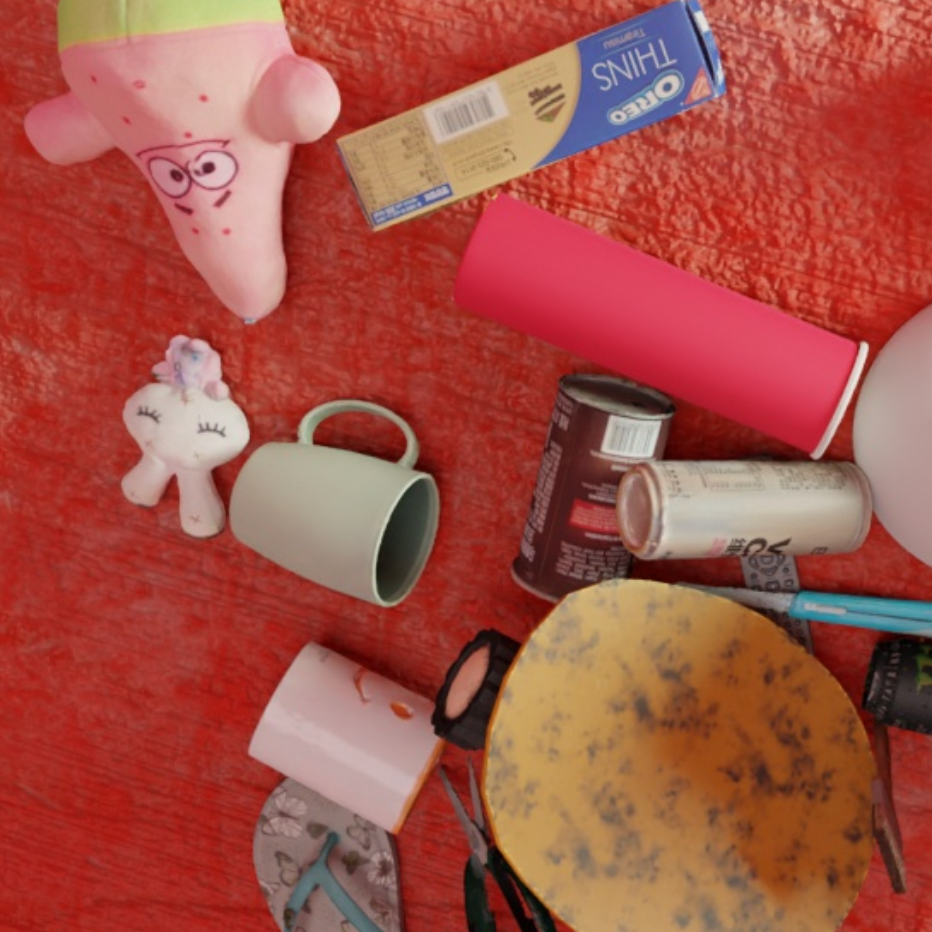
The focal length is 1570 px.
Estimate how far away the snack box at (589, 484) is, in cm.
90.2
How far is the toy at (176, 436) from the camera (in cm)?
95.0
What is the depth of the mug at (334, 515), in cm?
92.9
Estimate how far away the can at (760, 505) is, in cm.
86.9
